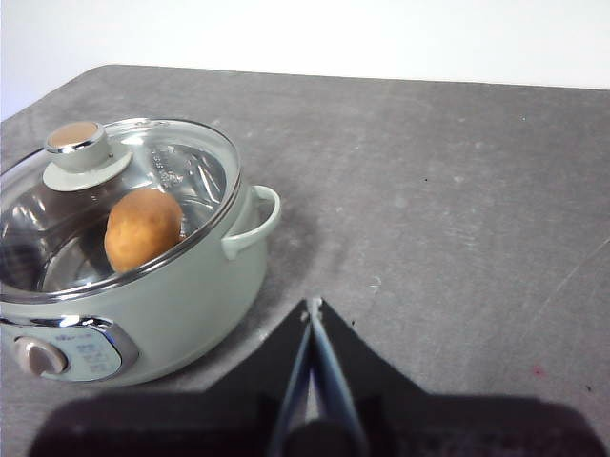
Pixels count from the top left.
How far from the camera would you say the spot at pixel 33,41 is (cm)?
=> Depth: 100.5 centimeters.
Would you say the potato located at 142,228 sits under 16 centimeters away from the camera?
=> No
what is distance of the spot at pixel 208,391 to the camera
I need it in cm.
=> 7.6 centimeters.
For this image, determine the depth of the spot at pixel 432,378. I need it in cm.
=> Approximately 36.2 centimeters.
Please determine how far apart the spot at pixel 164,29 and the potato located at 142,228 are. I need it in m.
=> 0.660 meters
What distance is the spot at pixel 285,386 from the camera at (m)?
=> Its depth is about 0.081 meters.
